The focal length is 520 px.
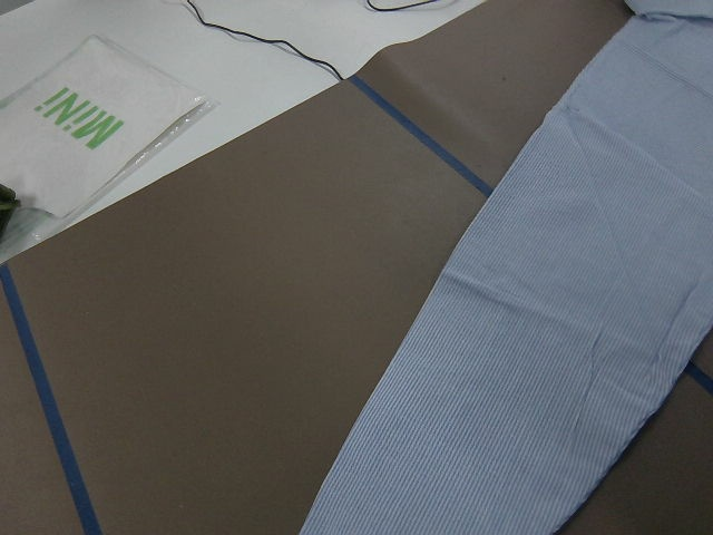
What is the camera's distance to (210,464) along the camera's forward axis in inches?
13.56

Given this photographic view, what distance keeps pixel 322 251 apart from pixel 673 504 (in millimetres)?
299

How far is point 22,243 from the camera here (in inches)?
23.20

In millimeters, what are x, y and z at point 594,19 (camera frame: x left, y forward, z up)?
(-273, 594, 289)

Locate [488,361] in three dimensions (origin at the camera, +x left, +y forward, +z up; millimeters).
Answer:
(-94, 369, -65)

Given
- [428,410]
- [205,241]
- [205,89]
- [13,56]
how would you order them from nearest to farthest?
1. [428,410]
2. [205,241]
3. [205,89]
4. [13,56]

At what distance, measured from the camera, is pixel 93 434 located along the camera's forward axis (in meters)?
0.36

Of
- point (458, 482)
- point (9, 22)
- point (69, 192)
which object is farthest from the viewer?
point (9, 22)

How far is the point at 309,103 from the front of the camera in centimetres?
54.9

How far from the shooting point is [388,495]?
1.062 ft

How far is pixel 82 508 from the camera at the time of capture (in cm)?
33.4

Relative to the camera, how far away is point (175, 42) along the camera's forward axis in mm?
816

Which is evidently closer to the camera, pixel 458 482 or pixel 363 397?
pixel 458 482

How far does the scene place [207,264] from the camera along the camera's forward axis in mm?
438

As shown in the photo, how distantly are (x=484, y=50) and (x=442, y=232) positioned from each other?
0.26 metres

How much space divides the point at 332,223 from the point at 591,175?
233mm

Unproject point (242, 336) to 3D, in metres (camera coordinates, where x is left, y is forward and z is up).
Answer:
(0.088, 0.397, -0.050)

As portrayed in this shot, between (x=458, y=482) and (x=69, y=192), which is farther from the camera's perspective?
(x=69, y=192)

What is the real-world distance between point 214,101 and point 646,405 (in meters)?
0.64

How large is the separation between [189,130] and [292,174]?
0.28m

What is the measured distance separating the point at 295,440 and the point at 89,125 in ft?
1.91

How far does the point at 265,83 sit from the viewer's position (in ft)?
2.44

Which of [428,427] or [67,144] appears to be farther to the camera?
[67,144]
